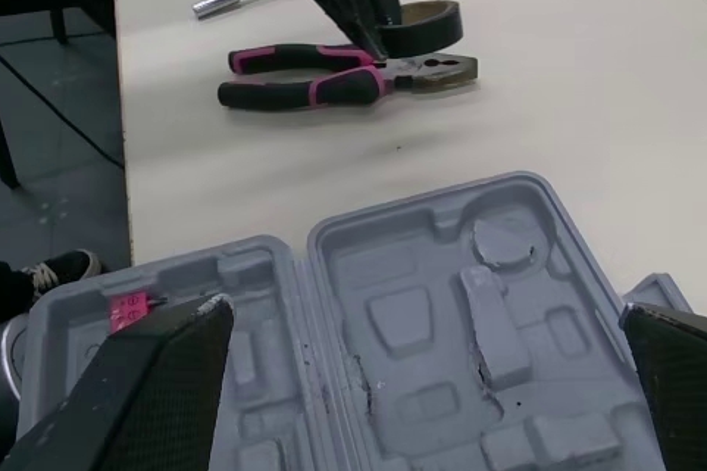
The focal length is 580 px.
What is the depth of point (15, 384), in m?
0.29
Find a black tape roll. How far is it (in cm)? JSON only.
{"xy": [431, 28], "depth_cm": 21.8}
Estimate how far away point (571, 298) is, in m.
0.25
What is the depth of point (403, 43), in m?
0.22
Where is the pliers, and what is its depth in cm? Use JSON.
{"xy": [362, 80], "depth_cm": 33.1}
